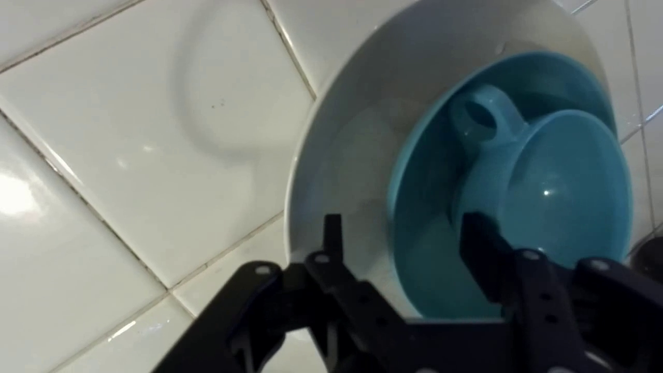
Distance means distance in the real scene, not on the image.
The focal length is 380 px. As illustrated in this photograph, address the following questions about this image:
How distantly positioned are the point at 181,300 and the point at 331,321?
11.8 cm

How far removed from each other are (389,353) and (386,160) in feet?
0.456

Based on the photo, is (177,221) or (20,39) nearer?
(20,39)

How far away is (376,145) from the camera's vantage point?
198 millimetres

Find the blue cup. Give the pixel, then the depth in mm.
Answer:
(564, 182), 206 mm

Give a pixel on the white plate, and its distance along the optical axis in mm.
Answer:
(351,139), 190 mm

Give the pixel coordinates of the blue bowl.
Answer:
(429, 249)

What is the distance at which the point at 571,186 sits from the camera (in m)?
0.205

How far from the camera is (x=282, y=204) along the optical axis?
0.197 m

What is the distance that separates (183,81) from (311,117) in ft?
0.191

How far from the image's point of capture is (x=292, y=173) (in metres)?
0.162

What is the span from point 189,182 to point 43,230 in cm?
6.0

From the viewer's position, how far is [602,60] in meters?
0.262

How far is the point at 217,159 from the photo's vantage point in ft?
0.585

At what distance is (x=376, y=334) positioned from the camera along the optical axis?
0.272 feet

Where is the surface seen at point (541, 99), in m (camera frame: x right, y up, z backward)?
(0.108, 0.046, -0.197)

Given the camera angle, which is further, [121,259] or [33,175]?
[121,259]

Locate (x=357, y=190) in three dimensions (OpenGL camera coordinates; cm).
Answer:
(1.2, -0.1, -20.1)

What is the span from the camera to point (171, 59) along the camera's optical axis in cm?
16.0

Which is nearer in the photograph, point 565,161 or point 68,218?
point 68,218
